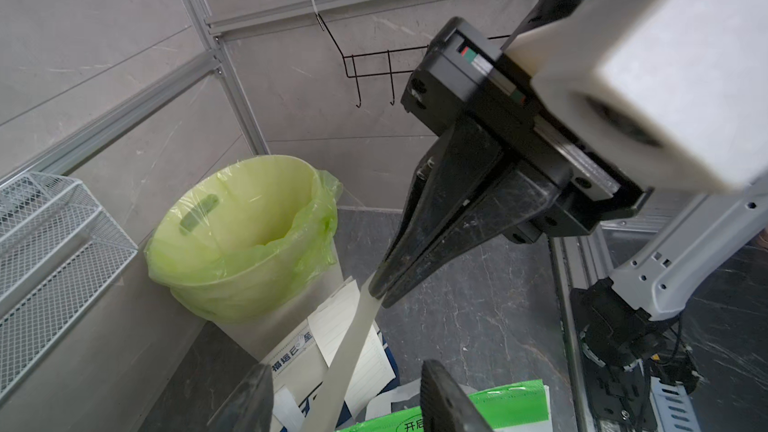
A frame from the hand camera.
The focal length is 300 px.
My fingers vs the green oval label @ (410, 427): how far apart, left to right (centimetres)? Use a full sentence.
The lateral move that lines the hand up with the green oval label @ (410, 427) is 5.3 cm right.
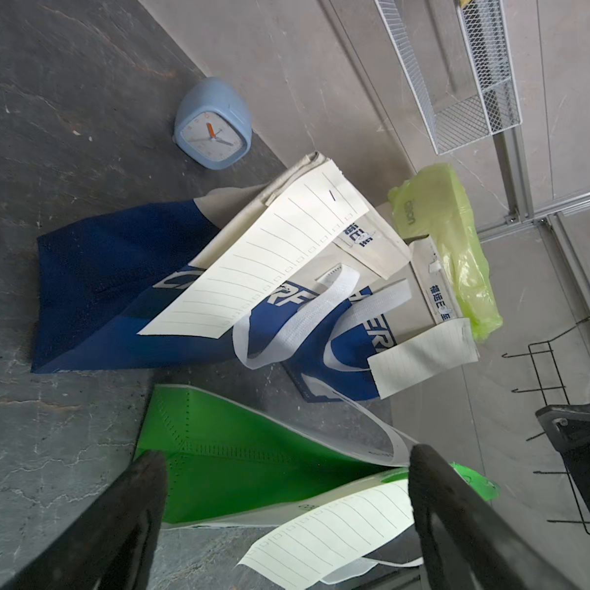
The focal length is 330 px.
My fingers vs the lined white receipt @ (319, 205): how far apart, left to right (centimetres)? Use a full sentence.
The lateral move that lines the hand up with the lined white receipt @ (319, 205) is 1.8 cm right.
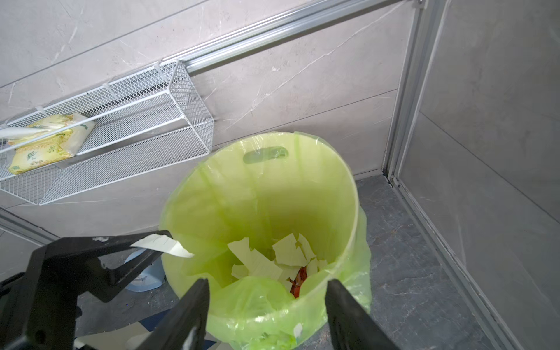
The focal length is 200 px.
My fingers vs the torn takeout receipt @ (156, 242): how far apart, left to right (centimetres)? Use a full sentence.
The lateral move that lines the hand up with the torn takeout receipt @ (156, 242) is 10.1 cm left.
